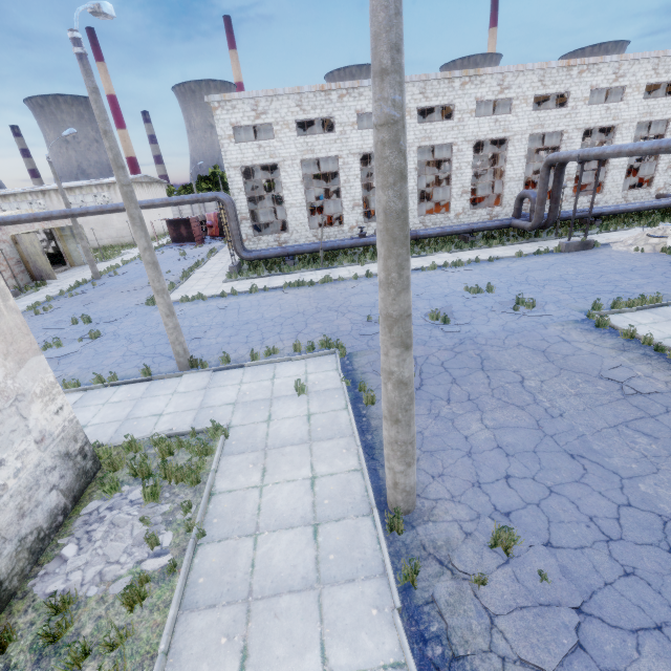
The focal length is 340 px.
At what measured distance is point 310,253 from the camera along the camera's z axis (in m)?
23.9

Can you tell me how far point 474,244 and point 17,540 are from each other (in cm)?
2471

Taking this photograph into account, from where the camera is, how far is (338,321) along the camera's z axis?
13828 mm

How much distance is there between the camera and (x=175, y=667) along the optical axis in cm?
418

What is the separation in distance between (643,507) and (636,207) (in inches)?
1143

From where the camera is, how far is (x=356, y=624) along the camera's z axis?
4.39m

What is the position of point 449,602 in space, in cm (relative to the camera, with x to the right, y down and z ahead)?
(151, 354, 446)

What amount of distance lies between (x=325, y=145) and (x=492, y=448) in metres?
24.8

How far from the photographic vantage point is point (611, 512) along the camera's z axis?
17.7ft

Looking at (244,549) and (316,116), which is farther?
(316,116)

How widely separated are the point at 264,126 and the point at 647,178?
37.9 metres

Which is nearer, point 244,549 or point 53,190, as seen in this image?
point 244,549

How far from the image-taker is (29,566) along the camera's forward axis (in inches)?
217

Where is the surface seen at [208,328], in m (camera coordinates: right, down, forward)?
(-5.55, -0.30, 14.62)

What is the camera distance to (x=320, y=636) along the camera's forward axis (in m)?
4.31

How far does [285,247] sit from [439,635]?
23169 millimetres

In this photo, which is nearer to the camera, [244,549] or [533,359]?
[244,549]

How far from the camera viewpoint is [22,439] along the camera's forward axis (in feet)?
18.7

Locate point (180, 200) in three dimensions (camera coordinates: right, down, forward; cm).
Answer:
(-990, -863, 2148)

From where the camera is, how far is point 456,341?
36.7ft

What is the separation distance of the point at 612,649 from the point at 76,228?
110ft

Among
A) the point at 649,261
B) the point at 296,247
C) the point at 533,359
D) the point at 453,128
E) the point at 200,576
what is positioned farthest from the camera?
the point at 453,128

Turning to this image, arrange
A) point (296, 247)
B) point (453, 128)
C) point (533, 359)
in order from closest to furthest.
point (533, 359) → point (296, 247) → point (453, 128)
